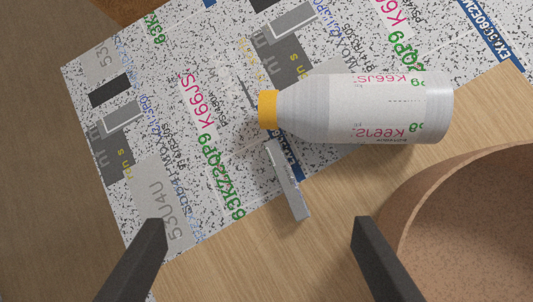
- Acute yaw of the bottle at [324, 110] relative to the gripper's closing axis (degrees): 2
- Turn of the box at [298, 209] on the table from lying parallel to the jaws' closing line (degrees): 67
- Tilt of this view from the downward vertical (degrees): 11
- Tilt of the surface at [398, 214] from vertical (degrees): 2
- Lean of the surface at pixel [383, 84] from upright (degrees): 67
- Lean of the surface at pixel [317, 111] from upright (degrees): 73
